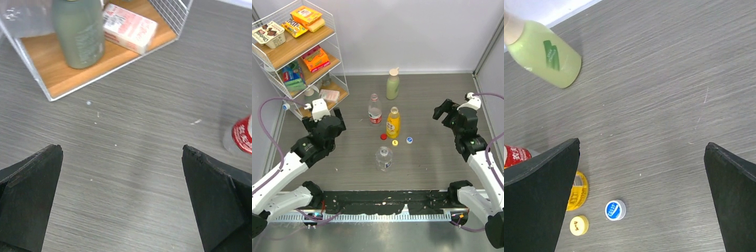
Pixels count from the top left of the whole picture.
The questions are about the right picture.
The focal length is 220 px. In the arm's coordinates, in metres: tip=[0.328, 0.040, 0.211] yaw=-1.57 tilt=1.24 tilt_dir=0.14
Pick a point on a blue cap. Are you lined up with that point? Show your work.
Blue cap: at (614, 209)
Going straight down, the gripper lands at: (694, 172)
Error right in the picture ≈ -0.121 m
Error up in the picture ≈ -0.053 m
Picture right, in the arm's axes = (cos(yaw), sin(yaw)) = (cos(-1.57), sin(-1.57)) = (0.001, -1.000)
Picture up, in the arm's axes = (-sin(yaw), cos(yaw)) = (1.000, 0.001)
Move = error right · picture right + error up · picture up = -0.121 · (0.001, -1.000) + (-0.053) · (1.000, 0.001) = (-0.053, 0.121) m
Goal = tip + move = (0.328, 0.040) + (-0.053, 0.121) = (0.275, 0.161) m
Distance to move = √((-0.053)² + 0.121²) = 0.132 m
Lined up (within 0.02 m)? 0.132 ≥ 0.02, so no
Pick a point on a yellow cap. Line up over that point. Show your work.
Yellow cap: at (579, 225)
Going straight down, the gripper lands at: (694, 172)
Error right in the picture ≈ -0.190 m
Error up in the picture ≈ -0.079 m
Picture right, in the arm's axes = (cos(yaw), sin(yaw)) = (cos(-1.57), sin(-1.57)) = (0.001, -1.000)
Picture up, in the arm's axes = (-sin(yaw), cos(yaw)) = (1.000, 0.001)
Move = error right · picture right + error up · picture up = -0.190 · (0.001, -1.000) + (-0.079) · (1.000, 0.001) = (-0.079, 0.190) m
Goal = tip + move = (0.328, 0.040) + (-0.079, 0.190) = (0.249, 0.230) m
Distance to move = √((-0.079)² + 0.190²) = 0.206 m
Lined up already (within 0.02 m)? 0.206 ≥ 0.02, so no
